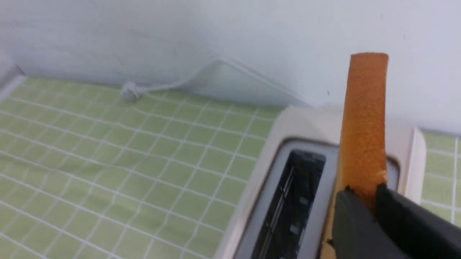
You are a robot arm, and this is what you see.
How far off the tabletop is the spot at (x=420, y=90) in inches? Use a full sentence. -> Measured up from the tabletop, the spot at (x=420, y=90) is at 2.7 inches.
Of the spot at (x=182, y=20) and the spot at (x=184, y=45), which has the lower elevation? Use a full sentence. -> The one that's lower is the spot at (x=184, y=45).
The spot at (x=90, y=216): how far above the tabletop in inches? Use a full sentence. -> The spot at (x=90, y=216) is 0.0 inches above the tabletop.
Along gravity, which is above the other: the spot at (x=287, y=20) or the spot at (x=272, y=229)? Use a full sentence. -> Of the spot at (x=287, y=20) and the spot at (x=272, y=229), the spot at (x=287, y=20) is higher.
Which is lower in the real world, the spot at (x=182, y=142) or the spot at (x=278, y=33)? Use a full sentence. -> The one that's lower is the spot at (x=182, y=142).
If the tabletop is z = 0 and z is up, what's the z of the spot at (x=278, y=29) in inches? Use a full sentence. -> Relative to the tabletop, the height of the spot at (x=278, y=29) is 6.4 inches.
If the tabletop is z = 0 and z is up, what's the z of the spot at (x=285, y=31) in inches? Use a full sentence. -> Measured up from the tabletop, the spot at (x=285, y=31) is at 6.3 inches.
